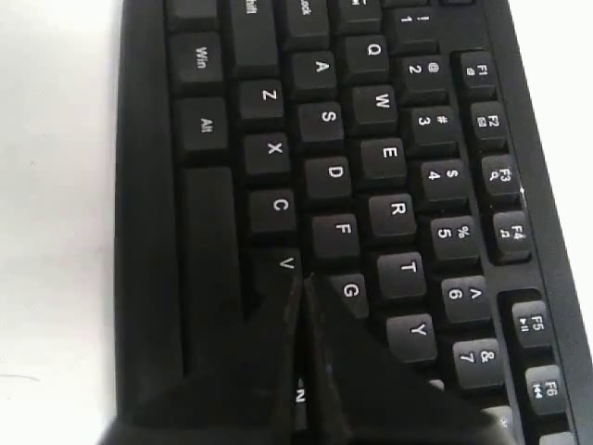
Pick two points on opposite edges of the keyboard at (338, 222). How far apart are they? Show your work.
True span ≈ 14.5 cm
Endpoints: (116, 222), (558, 222)
Span in pixels = 558 − 116 = 442 px
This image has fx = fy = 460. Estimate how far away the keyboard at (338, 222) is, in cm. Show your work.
Depth = focal length × true span ÷ span in pixels = 460 × 14.5 ÷ 442 = 15.1 cm
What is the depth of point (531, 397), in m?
0.137
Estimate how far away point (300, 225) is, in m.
0.145
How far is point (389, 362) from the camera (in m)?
0.073
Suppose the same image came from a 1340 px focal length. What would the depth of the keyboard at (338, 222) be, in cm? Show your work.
Depth = focal length × true span ÷ span in pixels = 1340 × 14.5 ÷ 442 = 44.0 cm
